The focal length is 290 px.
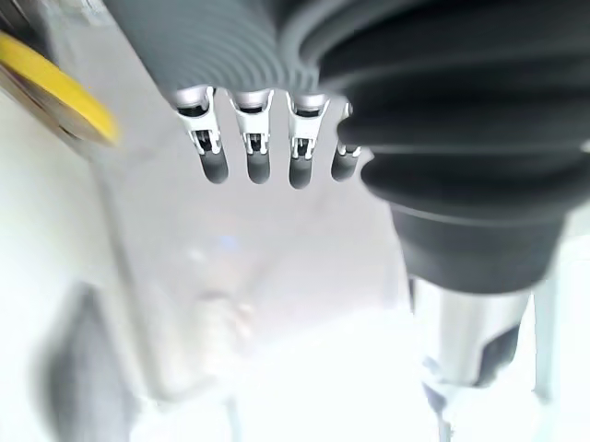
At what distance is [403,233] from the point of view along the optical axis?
2.75 inches

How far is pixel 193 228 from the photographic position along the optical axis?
2.465 feet

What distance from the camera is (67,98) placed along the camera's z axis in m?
0.332

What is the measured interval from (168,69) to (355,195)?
88.2 centimetres

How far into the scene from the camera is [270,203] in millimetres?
828

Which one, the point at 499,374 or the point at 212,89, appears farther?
the point at 212,89

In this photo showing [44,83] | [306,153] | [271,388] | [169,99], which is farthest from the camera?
[271,388]

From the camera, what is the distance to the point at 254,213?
2.663 ft

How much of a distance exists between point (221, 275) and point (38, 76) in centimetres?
56.0

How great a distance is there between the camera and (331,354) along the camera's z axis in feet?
3.113

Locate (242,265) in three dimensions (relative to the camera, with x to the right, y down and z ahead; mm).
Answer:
(-162, 77, 810)

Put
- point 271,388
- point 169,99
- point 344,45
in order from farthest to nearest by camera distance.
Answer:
1. point 271,388
2. point 169,99
3. point 344,45

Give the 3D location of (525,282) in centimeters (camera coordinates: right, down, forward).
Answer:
(4.8, 0.9, 6.1)

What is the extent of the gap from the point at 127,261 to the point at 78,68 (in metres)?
0.445

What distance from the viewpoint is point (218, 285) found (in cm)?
78.8

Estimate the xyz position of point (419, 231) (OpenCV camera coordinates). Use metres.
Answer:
(0.027, -0.002, 0.064)

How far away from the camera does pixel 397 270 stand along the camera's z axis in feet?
3.345

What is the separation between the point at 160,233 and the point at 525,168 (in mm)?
778

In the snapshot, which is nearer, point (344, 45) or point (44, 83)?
point (344, 45)

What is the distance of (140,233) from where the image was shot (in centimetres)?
70.6

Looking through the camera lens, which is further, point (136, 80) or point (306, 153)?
point (136, 80)

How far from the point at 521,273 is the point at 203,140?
0.146 meters

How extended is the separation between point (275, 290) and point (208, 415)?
388 millimetres
